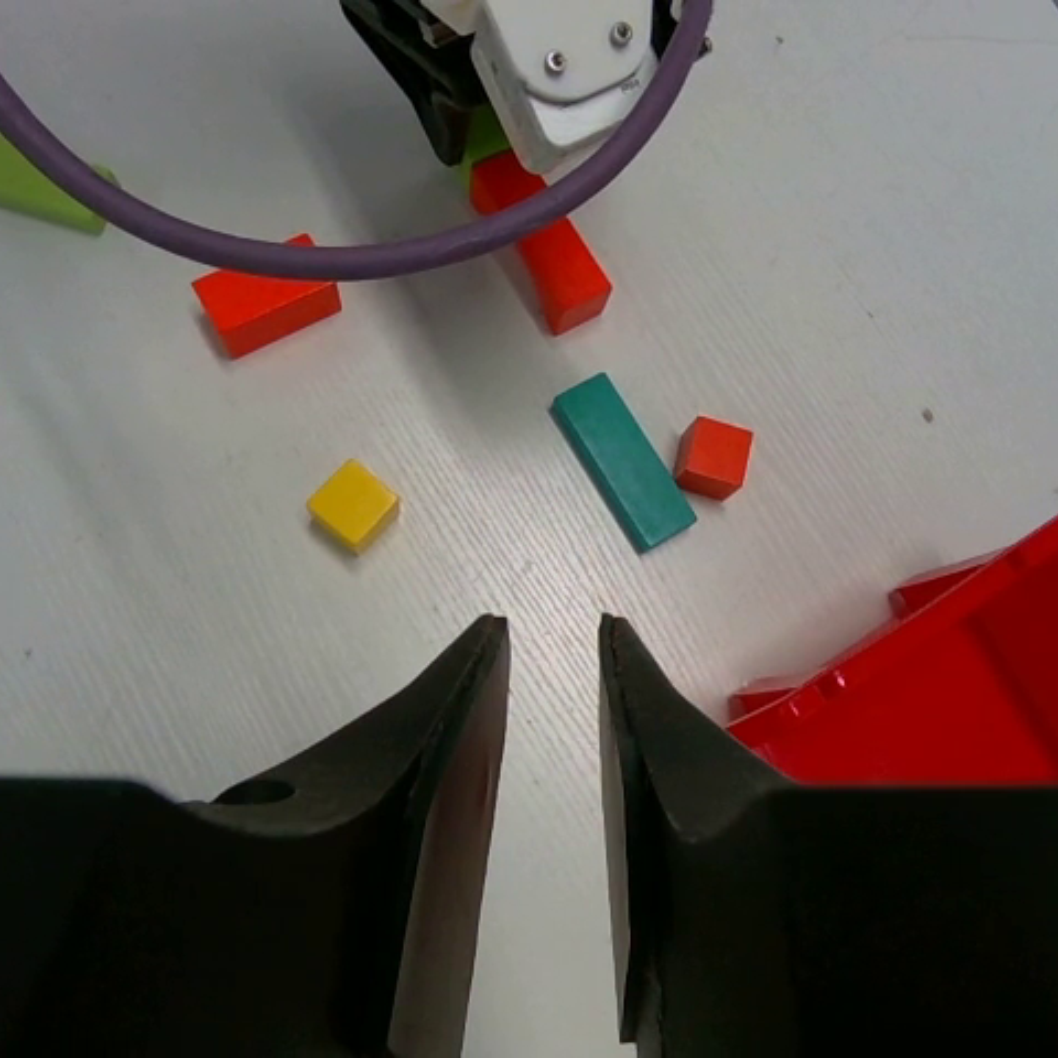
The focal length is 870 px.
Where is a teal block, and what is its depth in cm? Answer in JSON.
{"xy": [591, 413], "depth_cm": 36.2}
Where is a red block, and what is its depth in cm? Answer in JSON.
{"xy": [252, 309], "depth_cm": 33.4}
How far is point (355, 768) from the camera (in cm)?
8.4
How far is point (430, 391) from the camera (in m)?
0.364
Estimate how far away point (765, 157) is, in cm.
41.8
